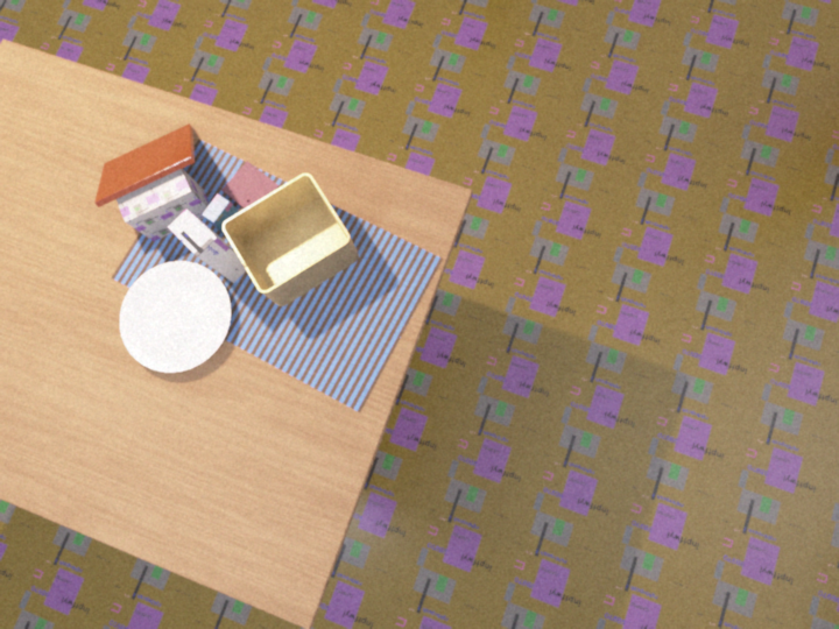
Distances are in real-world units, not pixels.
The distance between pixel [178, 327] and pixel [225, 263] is 16 centimeters.
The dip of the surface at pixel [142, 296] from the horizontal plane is 29°.
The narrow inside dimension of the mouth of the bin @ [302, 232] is 14 centimeters.
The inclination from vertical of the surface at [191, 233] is 90°.
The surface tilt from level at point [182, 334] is 0°.
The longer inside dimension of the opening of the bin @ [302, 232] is 16 centimeters.
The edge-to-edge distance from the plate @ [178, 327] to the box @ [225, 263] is 1 centimeter.
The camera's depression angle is 78°.
